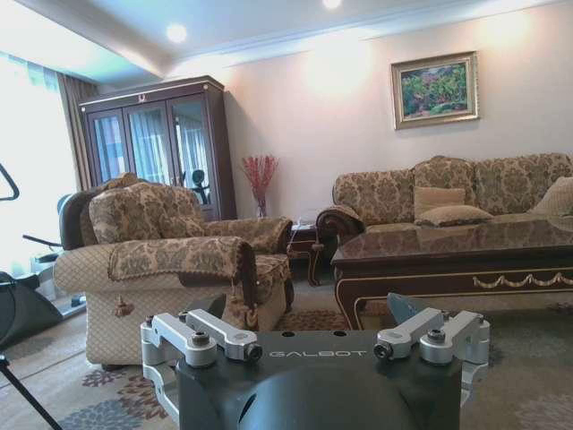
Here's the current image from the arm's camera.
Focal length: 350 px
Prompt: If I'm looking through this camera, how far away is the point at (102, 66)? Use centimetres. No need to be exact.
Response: 362 centimetres

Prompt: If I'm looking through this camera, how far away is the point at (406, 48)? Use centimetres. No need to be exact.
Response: 349 centimetres

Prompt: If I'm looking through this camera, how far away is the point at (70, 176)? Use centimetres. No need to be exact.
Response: 381 centimetres

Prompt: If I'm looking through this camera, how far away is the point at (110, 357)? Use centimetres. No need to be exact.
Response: 178 centimetres

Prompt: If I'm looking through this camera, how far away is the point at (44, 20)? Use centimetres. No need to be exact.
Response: 264 centimetres

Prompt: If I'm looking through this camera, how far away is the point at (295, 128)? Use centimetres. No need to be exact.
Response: 380 centimetres

